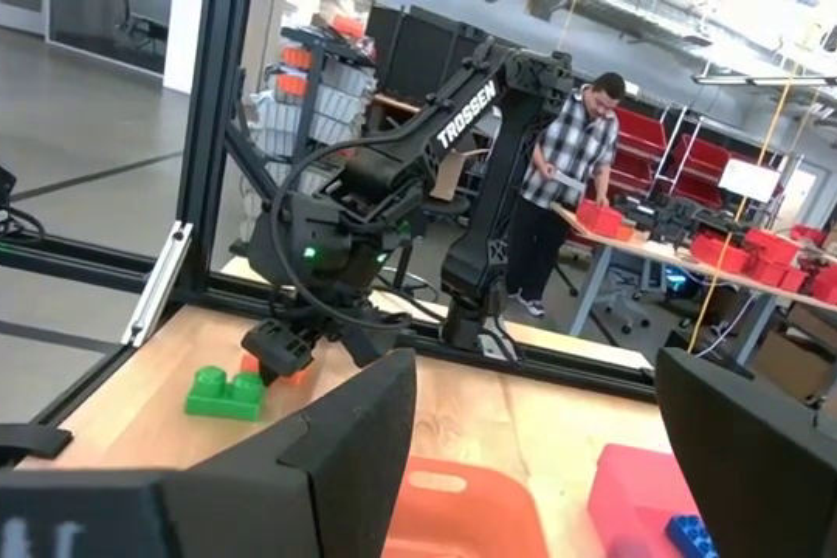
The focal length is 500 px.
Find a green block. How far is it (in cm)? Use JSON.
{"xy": [225, 400], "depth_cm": 46.1}
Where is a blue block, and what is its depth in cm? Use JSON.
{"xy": [687, 532], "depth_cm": 48.4}
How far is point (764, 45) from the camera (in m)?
4.462
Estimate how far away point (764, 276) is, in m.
2.679
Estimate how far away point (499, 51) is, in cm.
52.7
